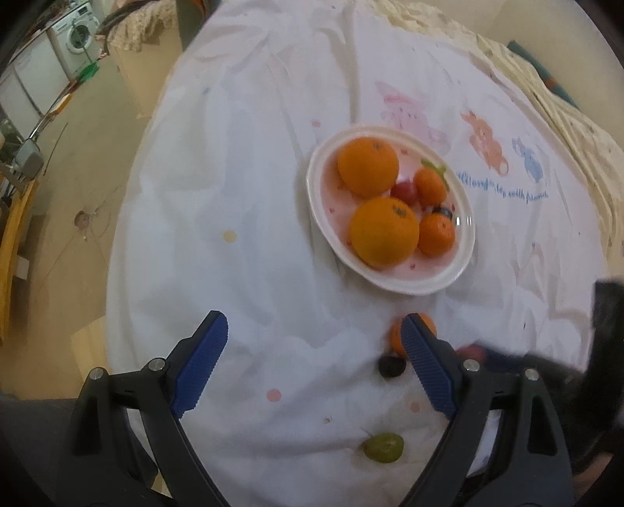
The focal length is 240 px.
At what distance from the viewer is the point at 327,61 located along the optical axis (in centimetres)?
30.1

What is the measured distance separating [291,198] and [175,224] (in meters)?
0.104

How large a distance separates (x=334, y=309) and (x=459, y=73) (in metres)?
0.643

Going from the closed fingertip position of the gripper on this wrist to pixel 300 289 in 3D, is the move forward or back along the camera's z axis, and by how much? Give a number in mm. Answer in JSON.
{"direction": "forward", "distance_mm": 61}

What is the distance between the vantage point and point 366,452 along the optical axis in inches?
5.41

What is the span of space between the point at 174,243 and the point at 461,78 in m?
0.664

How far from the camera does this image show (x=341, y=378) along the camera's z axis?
0.172 m

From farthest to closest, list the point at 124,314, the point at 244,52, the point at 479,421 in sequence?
the point at 244,52 → the point at 124,314 → the point at 479,421

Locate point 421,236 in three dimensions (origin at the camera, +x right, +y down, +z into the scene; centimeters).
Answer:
(10.7, -1.4, 22.2)

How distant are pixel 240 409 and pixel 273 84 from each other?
0.352 metres

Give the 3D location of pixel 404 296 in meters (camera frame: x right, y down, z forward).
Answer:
(0.085, 0.043, 0.212)

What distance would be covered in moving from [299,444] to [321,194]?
215 millimetres

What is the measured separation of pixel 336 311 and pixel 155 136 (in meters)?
0.273

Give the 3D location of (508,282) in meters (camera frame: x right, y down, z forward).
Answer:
(0.243, 0.040, 0.225)

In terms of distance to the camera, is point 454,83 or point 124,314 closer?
point 124,314

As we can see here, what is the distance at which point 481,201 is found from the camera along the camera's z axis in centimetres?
26.4

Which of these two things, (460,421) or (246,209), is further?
(246,209)

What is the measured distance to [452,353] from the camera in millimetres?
73

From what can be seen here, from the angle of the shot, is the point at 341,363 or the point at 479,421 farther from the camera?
the point at 341,363

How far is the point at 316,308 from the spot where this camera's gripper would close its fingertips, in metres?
0.062

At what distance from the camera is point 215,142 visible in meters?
0.195

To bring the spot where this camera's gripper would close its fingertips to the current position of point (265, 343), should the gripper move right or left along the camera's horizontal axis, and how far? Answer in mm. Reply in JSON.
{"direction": "left", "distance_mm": 36}

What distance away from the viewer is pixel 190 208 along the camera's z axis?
6.97 inches

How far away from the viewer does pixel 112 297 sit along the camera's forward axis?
16.3 centimetres

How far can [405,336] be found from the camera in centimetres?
10.4

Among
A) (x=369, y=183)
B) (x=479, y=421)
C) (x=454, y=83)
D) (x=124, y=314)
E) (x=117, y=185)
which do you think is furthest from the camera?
(x=117, y=185)

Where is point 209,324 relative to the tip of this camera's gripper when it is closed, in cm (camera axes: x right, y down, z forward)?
(-4.5, -0.2, -3.5)
